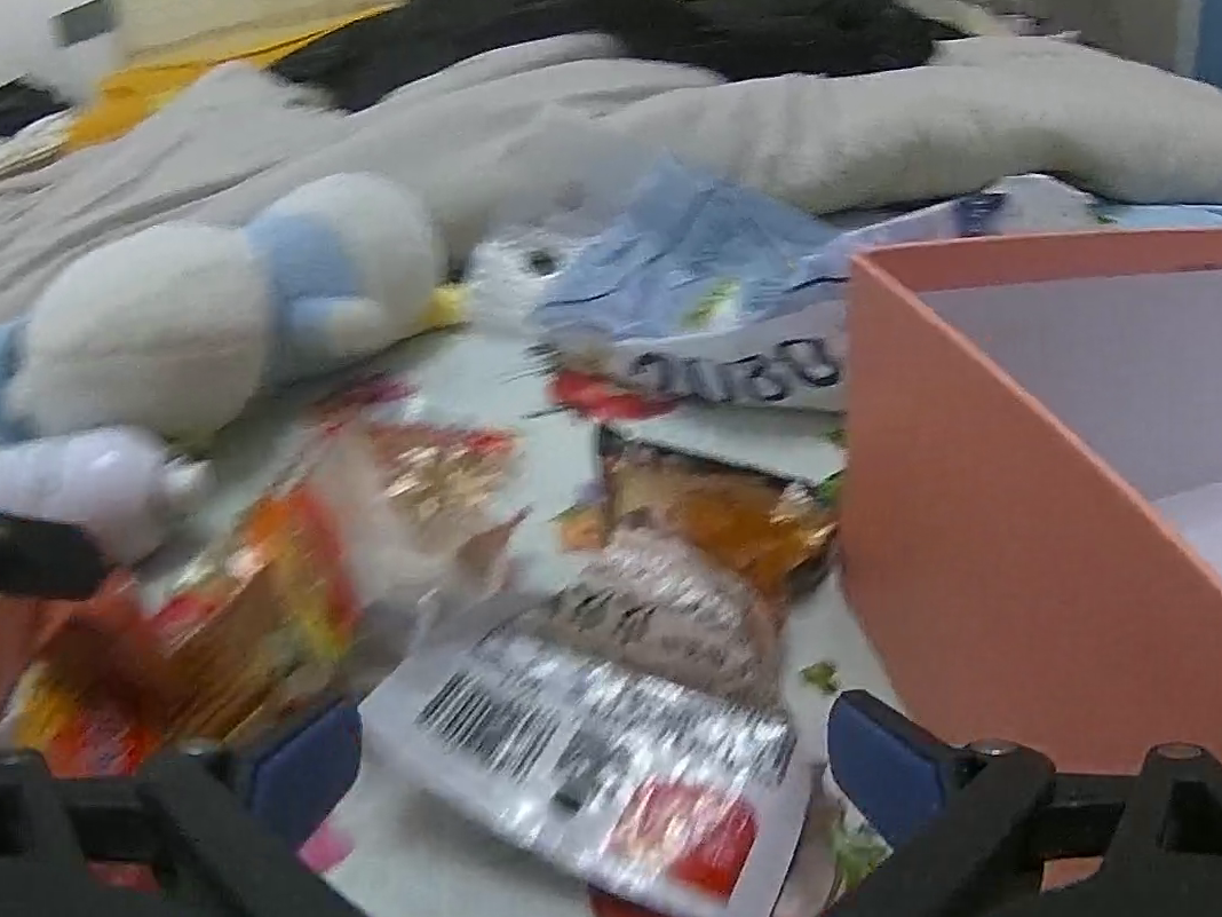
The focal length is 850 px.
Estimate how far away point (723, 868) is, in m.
0.19
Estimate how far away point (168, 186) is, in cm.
66.4
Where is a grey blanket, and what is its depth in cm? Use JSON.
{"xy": [497, 129], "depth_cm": 51.9}
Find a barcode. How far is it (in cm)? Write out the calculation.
Location: (497, 729)
Endpoints: (430, 700), (544, 749)
Apparent span = sqrt((544 - 430)**2 + (749 - 700)**2) = 124 px
Real span ~ 3.3 cm
Depth = focal length * real span / apparent span = 850 * 3.3 / 124 = 22.6 cm
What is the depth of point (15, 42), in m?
1.46
